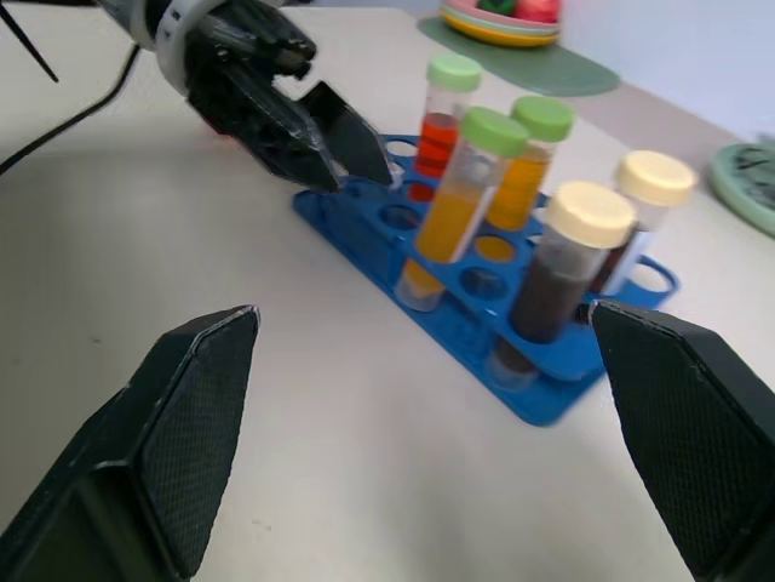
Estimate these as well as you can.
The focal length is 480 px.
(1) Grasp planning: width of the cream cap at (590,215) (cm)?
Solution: 3.4 centimetres wide.
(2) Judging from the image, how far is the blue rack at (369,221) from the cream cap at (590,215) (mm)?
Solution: Straight line: 130 millimetres.
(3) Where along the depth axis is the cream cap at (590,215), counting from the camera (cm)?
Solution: Estimated at 19.7 centimetres.
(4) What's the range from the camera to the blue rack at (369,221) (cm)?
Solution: Close to 28.7 centimetres.
